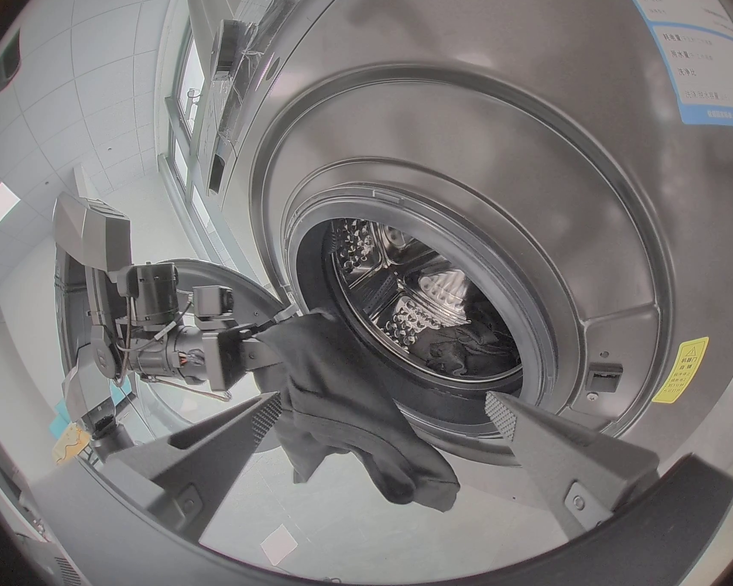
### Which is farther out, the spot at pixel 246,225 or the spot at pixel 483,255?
The spot at pixel 246,225

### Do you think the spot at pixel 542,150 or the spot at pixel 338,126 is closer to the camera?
The spot at pixel 542,150

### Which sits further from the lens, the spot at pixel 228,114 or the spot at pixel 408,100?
The spot at pixel 228,114

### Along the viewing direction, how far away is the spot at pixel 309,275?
0.296 m

